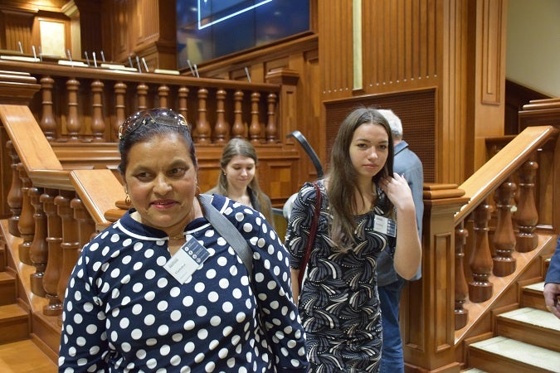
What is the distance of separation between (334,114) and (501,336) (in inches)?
103

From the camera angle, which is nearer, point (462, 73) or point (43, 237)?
point (43, 237)

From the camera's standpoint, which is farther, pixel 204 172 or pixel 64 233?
pixel 204 172

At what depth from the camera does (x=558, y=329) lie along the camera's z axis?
2.83 metres

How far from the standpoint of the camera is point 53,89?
14.3 ft

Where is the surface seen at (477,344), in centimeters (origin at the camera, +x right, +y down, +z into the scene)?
(106, 85, 291)

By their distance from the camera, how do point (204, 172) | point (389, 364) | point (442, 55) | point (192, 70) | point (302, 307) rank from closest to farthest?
point (302, 307)
point (389, 364)
point (442, 55)
point (204, 172)
point (192, 70)

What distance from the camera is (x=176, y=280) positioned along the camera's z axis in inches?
44.1

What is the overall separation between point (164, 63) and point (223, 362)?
25.2ft

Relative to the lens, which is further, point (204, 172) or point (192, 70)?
point (192, 70)

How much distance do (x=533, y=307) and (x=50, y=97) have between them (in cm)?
372

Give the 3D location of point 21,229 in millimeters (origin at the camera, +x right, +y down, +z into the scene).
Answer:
(-1482, 245, 3090)

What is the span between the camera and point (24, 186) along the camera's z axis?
3.17 m

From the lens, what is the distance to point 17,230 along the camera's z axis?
133 inches

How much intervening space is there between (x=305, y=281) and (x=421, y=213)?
2.71 feet

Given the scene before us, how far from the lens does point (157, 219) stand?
44.1 inches

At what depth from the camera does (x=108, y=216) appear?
6.57ft

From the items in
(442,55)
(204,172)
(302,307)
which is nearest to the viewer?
(302,307)

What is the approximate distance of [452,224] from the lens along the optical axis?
105 inches

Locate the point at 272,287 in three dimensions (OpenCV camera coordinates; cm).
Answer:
(-2, 23, 124)

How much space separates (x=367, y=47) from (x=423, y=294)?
2.73m

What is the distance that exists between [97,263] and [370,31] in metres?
4.01

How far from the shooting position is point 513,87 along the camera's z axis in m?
5.27
